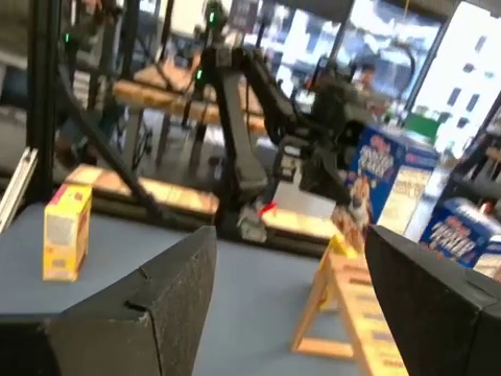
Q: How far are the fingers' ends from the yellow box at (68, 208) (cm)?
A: 43.6 centimeters away.
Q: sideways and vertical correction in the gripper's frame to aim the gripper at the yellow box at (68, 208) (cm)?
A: It's 27.5 centimeters left and 12.9 centimeters down.
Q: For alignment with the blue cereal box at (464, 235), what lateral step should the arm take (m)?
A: 0.196 meters right, approximately.
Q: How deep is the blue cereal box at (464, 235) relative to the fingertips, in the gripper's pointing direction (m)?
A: Looks like 0.214 meters.
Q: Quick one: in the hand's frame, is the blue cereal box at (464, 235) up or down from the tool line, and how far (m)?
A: Move 0.114 meters down.
